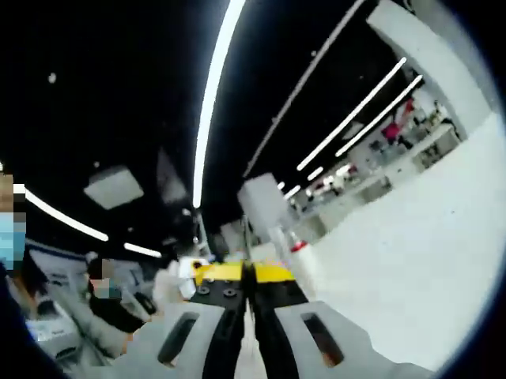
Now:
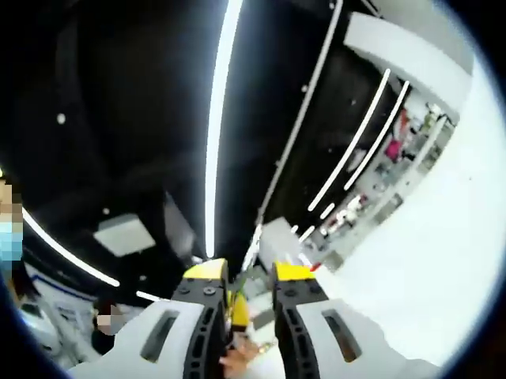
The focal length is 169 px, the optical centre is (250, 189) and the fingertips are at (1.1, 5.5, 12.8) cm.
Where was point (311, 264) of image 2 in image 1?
[296, 241]
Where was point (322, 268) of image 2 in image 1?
[306, 248]
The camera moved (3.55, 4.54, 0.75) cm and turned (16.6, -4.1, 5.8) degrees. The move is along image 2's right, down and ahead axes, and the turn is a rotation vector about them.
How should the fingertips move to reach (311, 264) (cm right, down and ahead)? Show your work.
In image 1: (296, 241)
Lens distortion: too large to triangulate
Estimated depth ≈ 27.8 cm
Right of the camera ≈ 11.4 cm
Down from the camera ≈ 14.2 cm
From the fingertips = (right, down, depth) − fingertips = (11.4, 14.2, 27.8) − (1.1, 5.5, 12.8) = (10.3, 8.7, 15.0) cm
Is that point where the fingertips would close? no
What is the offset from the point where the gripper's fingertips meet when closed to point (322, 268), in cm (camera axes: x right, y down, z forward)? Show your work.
In image 1: (306, 248)
Lens distortion: too large to triangulate
Estimated depth ≈ 27.0 cm
Right of the camera ≈ 13.3 cm
Down from the camera ≈ 14.8 cm
From the fingertips = (right, down, depth) − fingertips = (13.3, 14.8, 27.0) − (1.1, 5.5, 12.8) = (12.2, 9.3, 14.2) cm
Is that point where the fingertips would close? no
